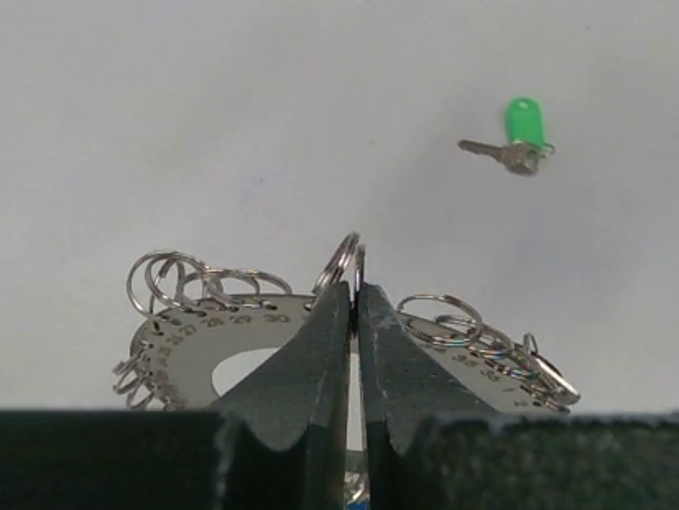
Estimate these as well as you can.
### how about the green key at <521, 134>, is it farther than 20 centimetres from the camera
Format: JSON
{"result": true}

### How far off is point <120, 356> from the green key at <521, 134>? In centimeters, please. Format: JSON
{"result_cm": 27.9}

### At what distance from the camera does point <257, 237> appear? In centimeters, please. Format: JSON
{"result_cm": 37.5}

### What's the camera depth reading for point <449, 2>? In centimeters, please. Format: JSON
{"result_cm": 50.7}

